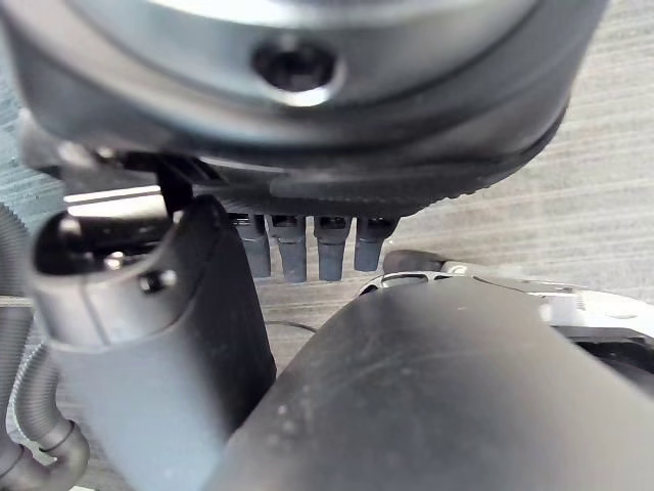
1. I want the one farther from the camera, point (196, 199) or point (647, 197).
point (647, 197)
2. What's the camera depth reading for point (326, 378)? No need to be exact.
roughly 7 centimeters
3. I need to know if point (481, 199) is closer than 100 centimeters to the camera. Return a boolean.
true
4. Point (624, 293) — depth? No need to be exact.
roughly 50 centimeters
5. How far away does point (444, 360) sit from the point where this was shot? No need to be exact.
roughly 6 centimeters
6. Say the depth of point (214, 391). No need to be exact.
roughly 6 centimeters
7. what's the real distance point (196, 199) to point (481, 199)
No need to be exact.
roughly 57 centimeters
